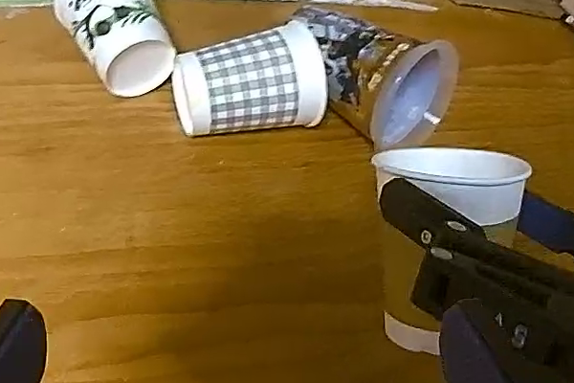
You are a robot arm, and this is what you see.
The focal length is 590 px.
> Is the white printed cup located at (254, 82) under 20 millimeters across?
No.
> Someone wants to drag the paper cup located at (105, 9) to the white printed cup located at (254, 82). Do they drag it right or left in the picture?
Right.
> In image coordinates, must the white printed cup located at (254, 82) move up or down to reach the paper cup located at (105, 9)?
Up.
